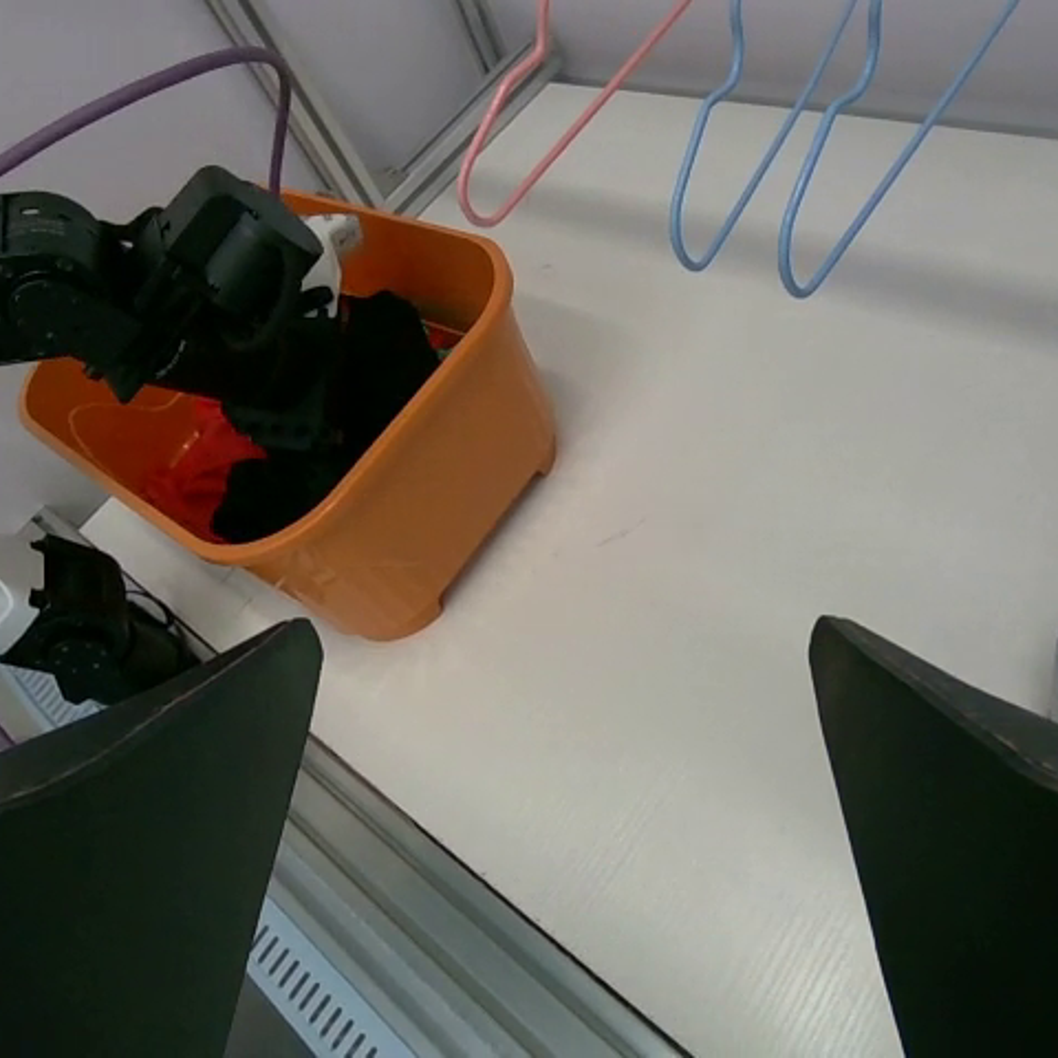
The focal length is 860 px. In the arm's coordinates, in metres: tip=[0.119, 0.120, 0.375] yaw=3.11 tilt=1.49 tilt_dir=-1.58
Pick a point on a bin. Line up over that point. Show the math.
Bin: pixel (373, 560)
Going straight down, the gripper lands at: (794, 964)
Error right in the image ≈ -0.215 m
Error up in the image ≈ 0.225 m
Image right, in the arm's axes = (cos(yaw), sin(yaw)) = (cos(3.11), sin(3.11)) = (-1.000, 0.032)
Image up, in the arm's axes = (-sin(yaw), cos(yaw)) = (-0.032, -1.000)
Move = error right × image right + error up × image up = -0.215 × (-1.000, 0.032) + 0.225 × (-0.032, -1.000) = (0.208, -0.232) m
Goal = tip + move = (0.119, 0.120) + (0.208, -0.232) = (0.327, -0.112) m
Distance to move = √(0.208² + (-0.232)²) = 0.312 m
Lined up to begin with (within 0.02 m)? 0.312 ≥ 0.02, so no
